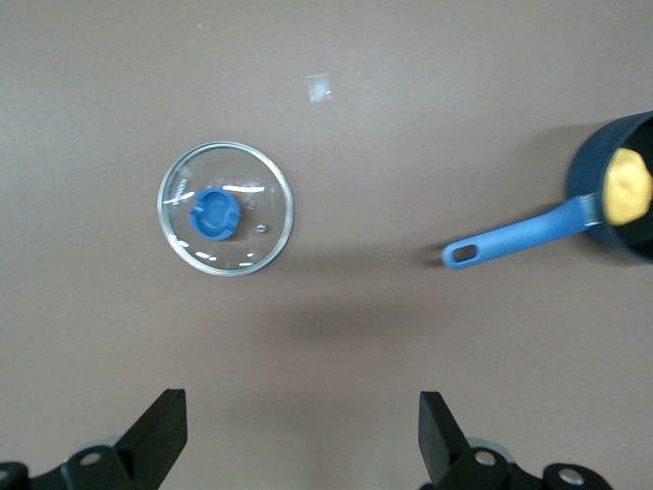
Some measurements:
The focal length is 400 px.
(1) Which direction, right or left, in the image should the handle be carried to place it onto the lid?
Solution: left
(2) In the horizontal range covered by the handle and the lid, is the handle at the left or right end?
Solution: right
